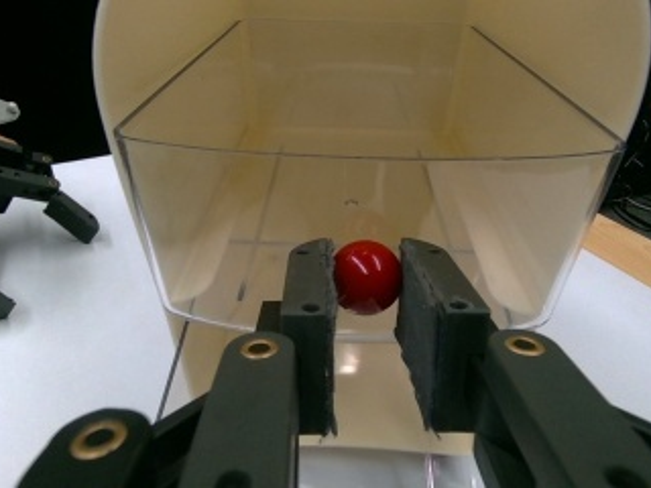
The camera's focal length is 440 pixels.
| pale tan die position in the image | no pale tan die in view |
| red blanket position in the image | not in view |
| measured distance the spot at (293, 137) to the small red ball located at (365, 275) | 18.7 cm |
